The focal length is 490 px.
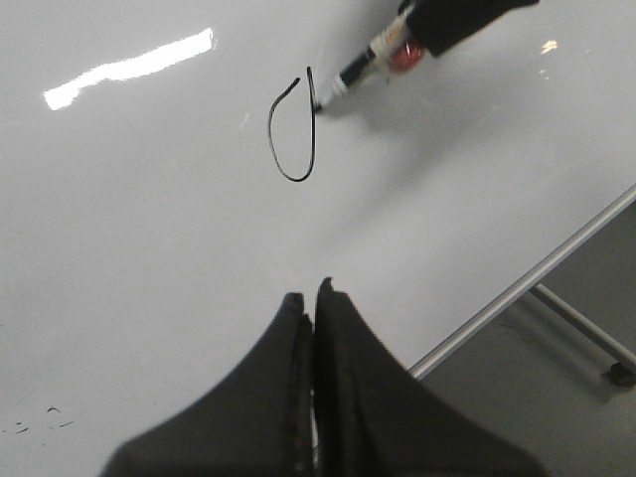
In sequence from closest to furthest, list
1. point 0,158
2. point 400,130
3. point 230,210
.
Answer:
point 0,158
point 230,210
point 400,130

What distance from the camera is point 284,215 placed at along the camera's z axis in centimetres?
36.1

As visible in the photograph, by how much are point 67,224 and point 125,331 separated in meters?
0.08

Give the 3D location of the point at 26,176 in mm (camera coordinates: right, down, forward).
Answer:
(-164, -23, 276)

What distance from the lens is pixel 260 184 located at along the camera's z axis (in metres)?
0.35

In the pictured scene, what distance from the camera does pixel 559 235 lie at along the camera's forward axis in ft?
1.63

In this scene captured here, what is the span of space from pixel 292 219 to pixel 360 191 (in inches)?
2.41

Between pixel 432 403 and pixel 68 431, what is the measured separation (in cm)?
31.3

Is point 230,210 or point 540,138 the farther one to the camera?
point 540,138

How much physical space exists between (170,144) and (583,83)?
1.279 feet

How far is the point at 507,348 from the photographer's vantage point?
4.152 ft

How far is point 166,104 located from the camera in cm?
30.9

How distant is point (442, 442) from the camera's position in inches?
2.45

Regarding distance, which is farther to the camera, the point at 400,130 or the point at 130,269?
the point at 400,130

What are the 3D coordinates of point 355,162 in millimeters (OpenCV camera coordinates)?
(29, -42, 381)

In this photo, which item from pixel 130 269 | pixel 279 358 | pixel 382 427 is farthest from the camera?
pixel 130 269

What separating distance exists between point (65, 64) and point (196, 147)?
0.285 feet

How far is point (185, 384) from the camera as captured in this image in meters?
0.34

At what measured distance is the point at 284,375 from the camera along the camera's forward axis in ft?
0.28

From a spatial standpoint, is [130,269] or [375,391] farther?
[130,269]

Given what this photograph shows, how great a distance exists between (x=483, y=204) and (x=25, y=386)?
37.4 cm

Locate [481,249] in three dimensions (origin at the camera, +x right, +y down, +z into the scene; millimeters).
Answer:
(150, 31, 451)

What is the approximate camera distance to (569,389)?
120.7 centimetres
